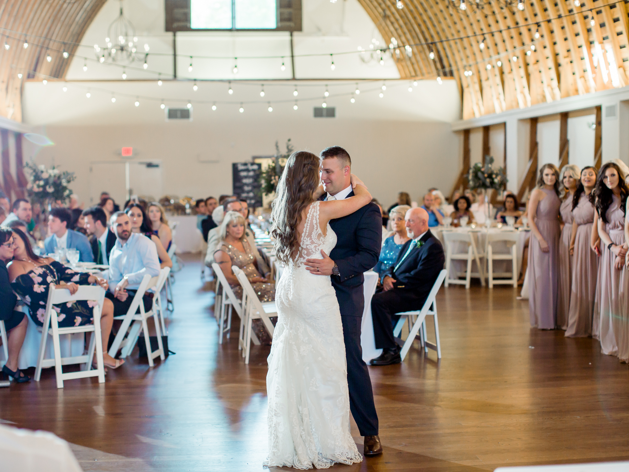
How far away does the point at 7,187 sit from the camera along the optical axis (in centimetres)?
1440

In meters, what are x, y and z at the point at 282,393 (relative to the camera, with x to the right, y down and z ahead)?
(-0.16, 0.79, 3.02)

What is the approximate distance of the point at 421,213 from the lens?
17.1 feet

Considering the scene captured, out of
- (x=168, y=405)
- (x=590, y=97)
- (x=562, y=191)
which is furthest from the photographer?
(x=590, y=97)

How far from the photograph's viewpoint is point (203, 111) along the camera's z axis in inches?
623

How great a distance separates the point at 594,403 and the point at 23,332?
4.24 m

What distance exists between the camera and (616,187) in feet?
17.1

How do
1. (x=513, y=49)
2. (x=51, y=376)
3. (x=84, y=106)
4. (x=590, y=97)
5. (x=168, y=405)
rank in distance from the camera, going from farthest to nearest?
(x=84, y=106) > (x=513, y=49) > (x=590, y=97) > (x=51, y=376) > (x=168, y=405)

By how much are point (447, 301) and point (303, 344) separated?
5.25m

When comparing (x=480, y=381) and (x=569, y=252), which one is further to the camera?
(x=569, y=252)

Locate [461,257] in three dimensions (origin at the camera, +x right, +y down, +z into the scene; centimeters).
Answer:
(226, 33, 917)

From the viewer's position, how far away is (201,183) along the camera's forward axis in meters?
16.0

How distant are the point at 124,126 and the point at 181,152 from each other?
1568 mm

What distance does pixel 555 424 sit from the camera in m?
3.58

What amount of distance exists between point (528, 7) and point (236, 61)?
7.94 meters

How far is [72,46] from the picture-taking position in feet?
53.2

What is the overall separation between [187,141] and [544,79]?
8895 mm

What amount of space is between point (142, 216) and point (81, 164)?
33.6 feet

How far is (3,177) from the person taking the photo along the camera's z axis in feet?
46.8

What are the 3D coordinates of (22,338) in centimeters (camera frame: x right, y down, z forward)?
(-229, 80, 474)

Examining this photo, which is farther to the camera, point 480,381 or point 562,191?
point 562,191

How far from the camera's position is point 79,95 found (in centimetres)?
1540

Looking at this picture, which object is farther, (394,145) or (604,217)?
(394,145)
